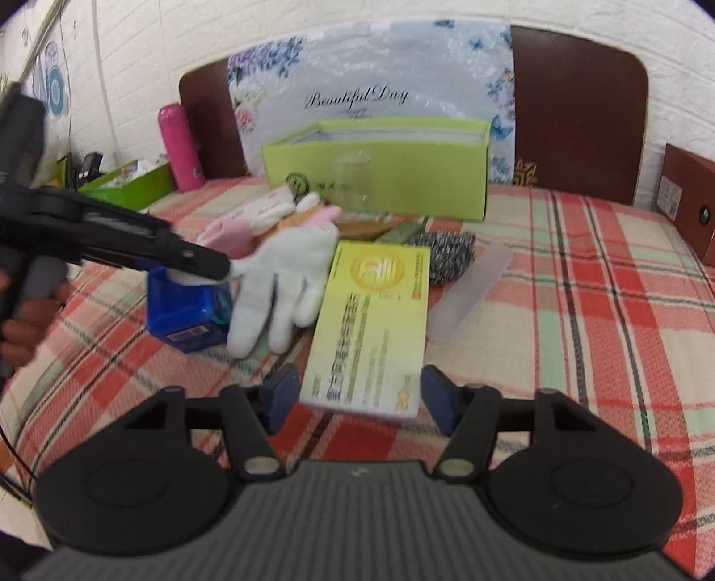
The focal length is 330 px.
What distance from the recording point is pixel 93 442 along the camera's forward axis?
0.050 m

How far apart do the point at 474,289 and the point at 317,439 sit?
6.67 inches

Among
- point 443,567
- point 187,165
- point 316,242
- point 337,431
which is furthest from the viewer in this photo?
point 187,165

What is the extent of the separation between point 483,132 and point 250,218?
0.335 meters

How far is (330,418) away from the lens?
0.185 meters

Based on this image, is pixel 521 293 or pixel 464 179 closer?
pixel 521 293

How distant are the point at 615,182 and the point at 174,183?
2.751 ft

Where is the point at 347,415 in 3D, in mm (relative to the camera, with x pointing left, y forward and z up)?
(6, 186, -74)

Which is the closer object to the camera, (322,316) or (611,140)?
(322,316)

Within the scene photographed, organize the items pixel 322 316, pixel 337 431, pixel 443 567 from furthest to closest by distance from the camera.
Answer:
1. pixel 322 316
2. pixel 337 431
3. pixel 443 567

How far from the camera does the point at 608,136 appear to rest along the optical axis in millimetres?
336

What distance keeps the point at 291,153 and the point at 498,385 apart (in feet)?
1.120

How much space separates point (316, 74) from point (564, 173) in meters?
0.411

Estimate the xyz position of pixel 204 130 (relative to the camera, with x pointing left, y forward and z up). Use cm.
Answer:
(32.4, 59.4, 33.6)

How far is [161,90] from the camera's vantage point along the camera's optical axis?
58.3 centimetres

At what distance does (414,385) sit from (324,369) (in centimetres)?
5.1

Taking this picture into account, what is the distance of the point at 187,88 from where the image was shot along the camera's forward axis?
547mm

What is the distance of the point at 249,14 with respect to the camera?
426mm

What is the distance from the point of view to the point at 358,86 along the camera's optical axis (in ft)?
1.450

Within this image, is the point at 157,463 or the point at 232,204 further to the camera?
the point at 232,204

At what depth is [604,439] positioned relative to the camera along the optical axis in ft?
0.175

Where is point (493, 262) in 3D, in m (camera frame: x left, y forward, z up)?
(-0.125, 0.290, 0.025)

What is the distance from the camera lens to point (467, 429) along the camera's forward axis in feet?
0.231
